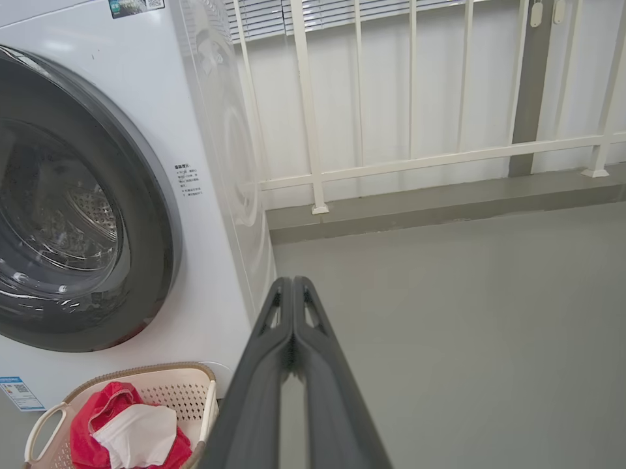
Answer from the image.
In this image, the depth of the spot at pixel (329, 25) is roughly 1115mm.
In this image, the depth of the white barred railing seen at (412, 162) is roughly 1313mm.
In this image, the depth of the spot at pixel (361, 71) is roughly 1198mm.
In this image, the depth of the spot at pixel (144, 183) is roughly 392mm.
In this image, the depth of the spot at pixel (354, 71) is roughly 1220mm.
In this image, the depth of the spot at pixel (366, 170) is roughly 1299mm.
